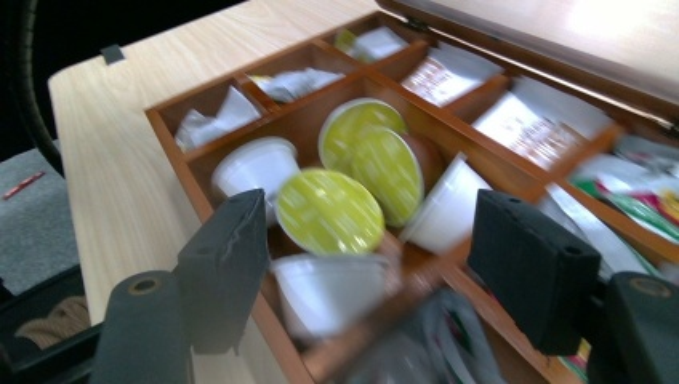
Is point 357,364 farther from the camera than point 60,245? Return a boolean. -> False
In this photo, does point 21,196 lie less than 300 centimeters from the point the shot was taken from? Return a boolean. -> True
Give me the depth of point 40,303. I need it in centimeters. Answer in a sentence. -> It's 35.9 centimeters away.
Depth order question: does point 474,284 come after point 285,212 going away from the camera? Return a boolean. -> False
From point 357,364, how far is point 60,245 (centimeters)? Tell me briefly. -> About 142.7 centimeters apart.
